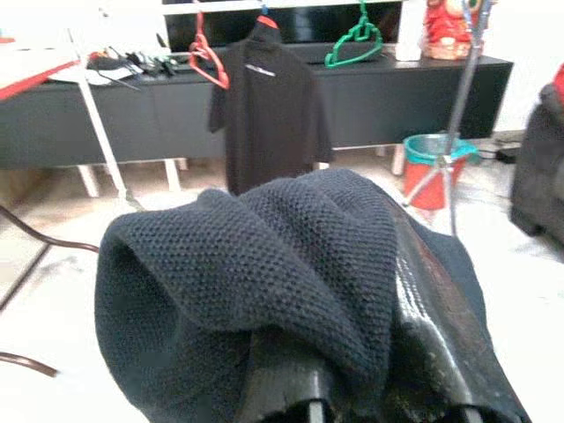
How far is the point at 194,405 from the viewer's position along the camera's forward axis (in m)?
0.08

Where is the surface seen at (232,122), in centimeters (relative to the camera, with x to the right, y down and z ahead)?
(-14.8, -24.7, 106.9)

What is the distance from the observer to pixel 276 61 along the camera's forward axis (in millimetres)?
929

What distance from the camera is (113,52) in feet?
5.19

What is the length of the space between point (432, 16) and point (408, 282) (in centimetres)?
181.3

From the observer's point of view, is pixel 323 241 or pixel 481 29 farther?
pixel 481 29

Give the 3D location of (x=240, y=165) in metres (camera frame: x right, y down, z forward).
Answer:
(-0.130, -0.124, 1.116)

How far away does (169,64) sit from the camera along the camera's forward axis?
141.3 centimetres

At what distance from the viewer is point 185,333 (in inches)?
2.73

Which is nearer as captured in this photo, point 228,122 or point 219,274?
point 219,274

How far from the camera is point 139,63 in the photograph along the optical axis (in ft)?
4.72

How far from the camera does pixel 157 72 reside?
1.41 m

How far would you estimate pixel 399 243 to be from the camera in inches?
2.58

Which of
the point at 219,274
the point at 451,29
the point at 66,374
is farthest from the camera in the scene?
the point at 451,29

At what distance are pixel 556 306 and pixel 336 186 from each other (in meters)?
1.29

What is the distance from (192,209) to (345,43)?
1.61 m

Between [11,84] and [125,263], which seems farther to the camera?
[11,84]

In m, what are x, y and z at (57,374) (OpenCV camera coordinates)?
(-0.557, 0.424, 0.875)

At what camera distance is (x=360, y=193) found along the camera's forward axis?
6.9 centimetres

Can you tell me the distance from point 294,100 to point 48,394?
3.183 feet

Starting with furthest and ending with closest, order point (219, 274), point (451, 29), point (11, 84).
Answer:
point (451, 29) → point (11, 84) → point (219, 274)

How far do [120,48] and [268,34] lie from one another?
3.358 ft
